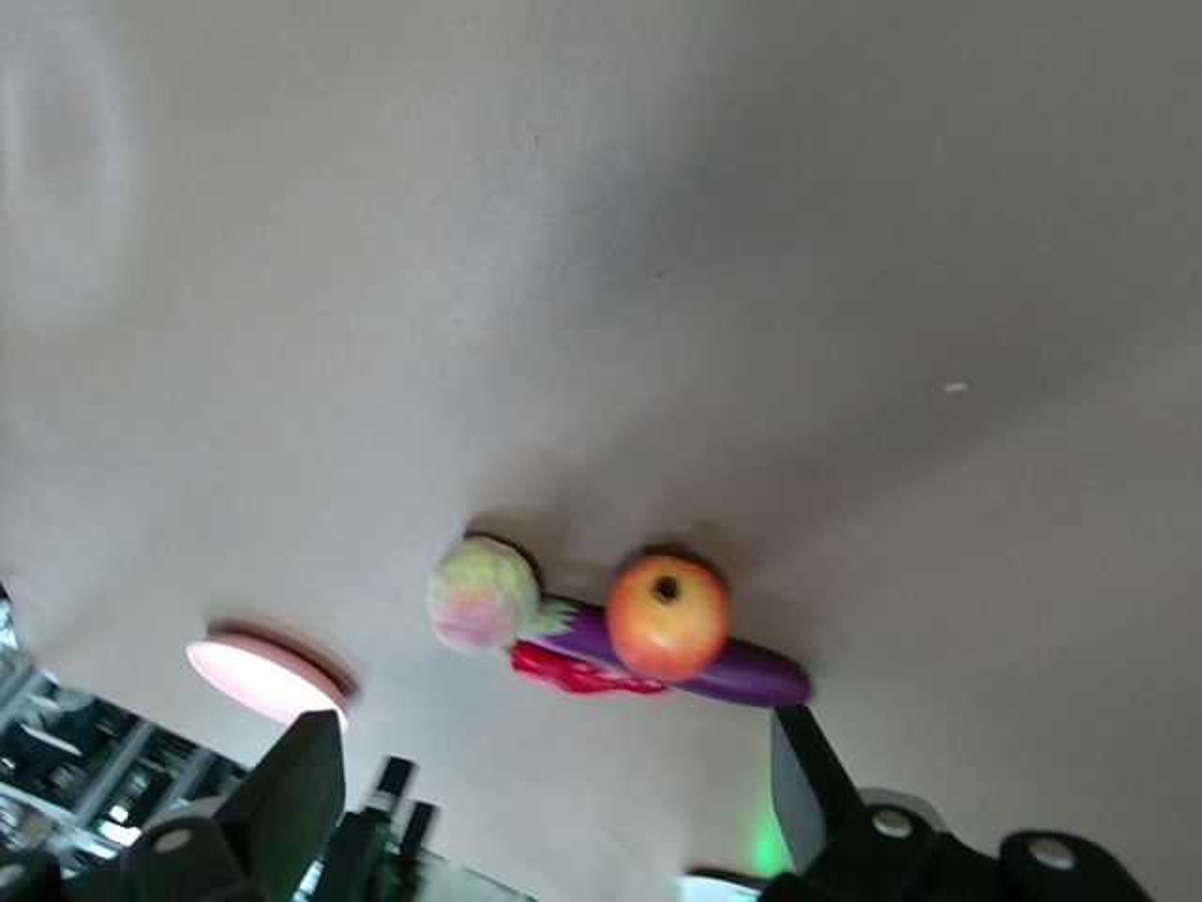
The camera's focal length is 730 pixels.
From this photo, how wide is the fruit at [665, 611]? No need to be exact. Say it as you would aloud.
Answer:
seven centimetres
Which is the far one, the fruit at [665, 611] or the purple eggplant?
Answer:
the purple eggplant
How far is the red chili pepper from me, looking through this camera? No need to be exact. Say it as you would aloud.
Answer:
fifty-six centimetres
